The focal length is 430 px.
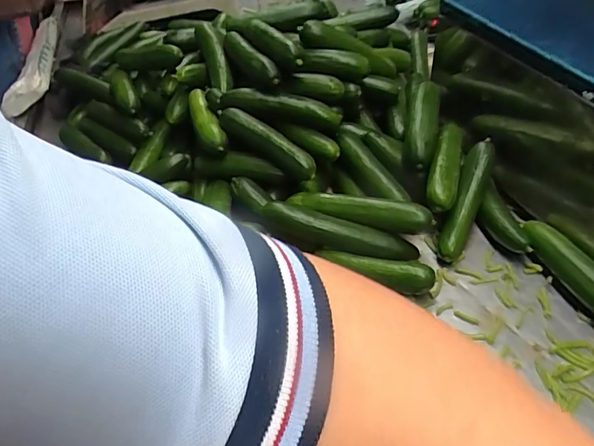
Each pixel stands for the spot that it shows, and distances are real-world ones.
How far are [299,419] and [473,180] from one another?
0.40 metres

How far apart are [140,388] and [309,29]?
0.48 meters

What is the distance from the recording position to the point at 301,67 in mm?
479

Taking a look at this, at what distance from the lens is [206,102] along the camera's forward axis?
52.1 cm

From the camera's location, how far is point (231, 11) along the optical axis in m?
0.81

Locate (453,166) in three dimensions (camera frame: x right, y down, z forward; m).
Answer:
(0.162, -0.058, 0.449)

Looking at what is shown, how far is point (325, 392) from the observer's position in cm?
11.2

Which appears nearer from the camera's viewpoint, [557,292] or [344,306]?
[344,306]

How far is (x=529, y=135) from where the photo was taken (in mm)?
463

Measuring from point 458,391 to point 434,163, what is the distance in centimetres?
36.5

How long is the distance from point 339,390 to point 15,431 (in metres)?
0.08

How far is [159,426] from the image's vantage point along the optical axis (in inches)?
4.03

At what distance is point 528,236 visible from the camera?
0.42 m

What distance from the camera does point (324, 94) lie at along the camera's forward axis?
497 mm

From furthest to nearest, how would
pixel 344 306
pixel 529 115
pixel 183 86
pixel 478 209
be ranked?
pixel 183 86, pixel 529 115, pixel 478 209, pixel 344 306

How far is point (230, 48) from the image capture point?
1.802 ft

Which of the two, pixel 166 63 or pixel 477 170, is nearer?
pixel 477 170

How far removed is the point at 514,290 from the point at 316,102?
0.914ft

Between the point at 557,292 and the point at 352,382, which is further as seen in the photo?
the point at 557,292

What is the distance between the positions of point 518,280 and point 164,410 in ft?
1.31

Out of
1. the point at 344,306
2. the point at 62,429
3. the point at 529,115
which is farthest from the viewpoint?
the point at 529,115

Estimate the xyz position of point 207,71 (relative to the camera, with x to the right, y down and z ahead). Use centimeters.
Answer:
(-11.6, -19.7, 56.2)

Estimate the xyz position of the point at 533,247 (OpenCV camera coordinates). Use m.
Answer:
(0.228, 0.023, 0.416)
